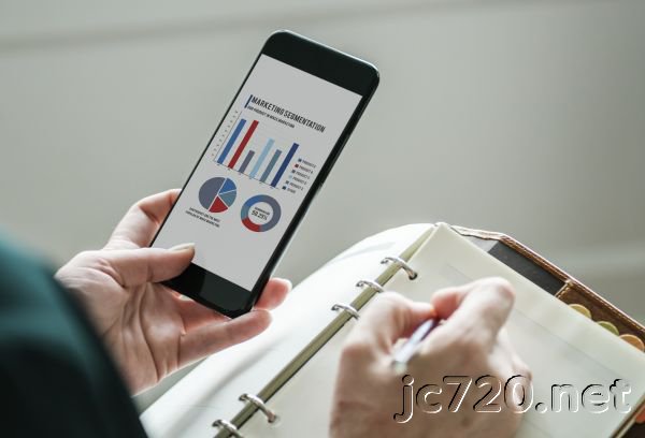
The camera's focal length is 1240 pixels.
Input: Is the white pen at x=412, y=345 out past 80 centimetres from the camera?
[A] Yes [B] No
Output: [B]
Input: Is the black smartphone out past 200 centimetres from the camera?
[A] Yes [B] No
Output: [B]
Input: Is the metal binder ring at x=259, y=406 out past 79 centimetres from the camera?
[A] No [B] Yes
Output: [A]
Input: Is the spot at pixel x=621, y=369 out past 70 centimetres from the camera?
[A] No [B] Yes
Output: [A]
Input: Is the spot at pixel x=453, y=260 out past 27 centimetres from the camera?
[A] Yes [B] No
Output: [A]
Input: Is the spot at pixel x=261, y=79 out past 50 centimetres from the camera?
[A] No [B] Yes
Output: [B]
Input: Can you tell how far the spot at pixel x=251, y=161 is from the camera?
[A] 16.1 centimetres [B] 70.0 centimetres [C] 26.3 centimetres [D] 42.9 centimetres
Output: [B]
